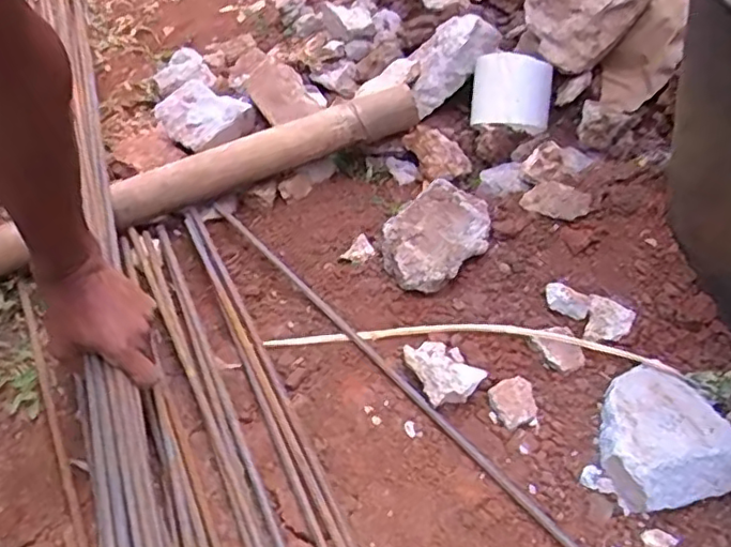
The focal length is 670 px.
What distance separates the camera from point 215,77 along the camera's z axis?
89.1cm

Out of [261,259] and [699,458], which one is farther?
[261,259]

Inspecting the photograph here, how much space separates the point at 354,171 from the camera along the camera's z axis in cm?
78.8

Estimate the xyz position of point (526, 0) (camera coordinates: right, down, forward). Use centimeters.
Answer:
(18.9, -32.1, 78.4)

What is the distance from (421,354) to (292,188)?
273 millimetres

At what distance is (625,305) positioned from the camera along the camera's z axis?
1.933 feet

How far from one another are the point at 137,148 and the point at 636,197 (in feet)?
1.867

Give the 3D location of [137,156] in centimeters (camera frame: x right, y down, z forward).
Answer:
(-27.1, -13.9, 79.6)

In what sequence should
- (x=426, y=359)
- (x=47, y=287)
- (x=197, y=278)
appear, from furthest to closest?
(x=197, y=278) > (x=426, y=359) > (x=47, y=287)

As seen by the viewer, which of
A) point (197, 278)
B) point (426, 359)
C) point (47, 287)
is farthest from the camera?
point (197, 278)

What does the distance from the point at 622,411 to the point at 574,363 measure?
0.065 meters

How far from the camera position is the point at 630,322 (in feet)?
1.910

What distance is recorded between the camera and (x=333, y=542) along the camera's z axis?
0.495 meters

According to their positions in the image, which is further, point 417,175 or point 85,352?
point 417,175

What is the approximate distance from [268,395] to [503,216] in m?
0.283

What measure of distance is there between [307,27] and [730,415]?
68.2cm

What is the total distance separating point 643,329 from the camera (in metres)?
0.596

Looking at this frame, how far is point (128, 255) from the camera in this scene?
695 millimetres

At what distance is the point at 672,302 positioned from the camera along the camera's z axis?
583 mm

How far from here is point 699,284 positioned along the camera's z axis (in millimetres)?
574

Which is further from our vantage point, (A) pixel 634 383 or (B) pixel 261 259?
(B) pixel 261 259

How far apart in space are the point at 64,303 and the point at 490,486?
1.159 feet

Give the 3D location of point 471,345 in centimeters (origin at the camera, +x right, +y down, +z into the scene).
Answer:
(9.4, 6.3, 59.4)
